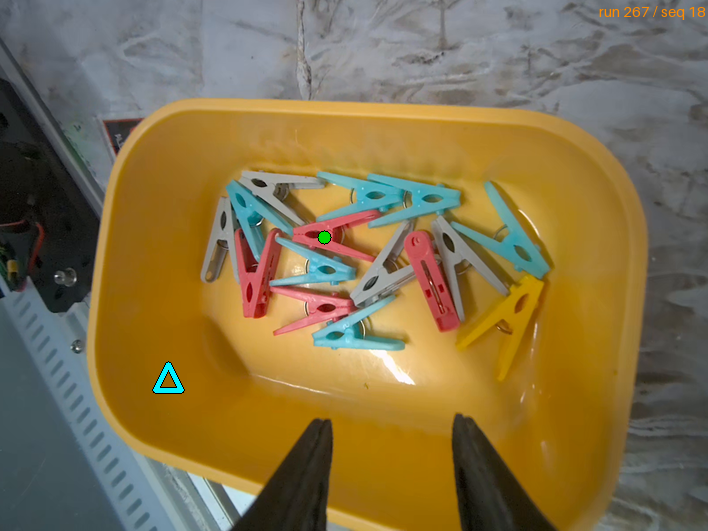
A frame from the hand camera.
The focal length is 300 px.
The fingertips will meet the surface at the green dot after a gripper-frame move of 4.4 cm left, 1.9 cm up and 10.8 cm forward.
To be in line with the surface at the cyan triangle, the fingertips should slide 13.3 cm left.
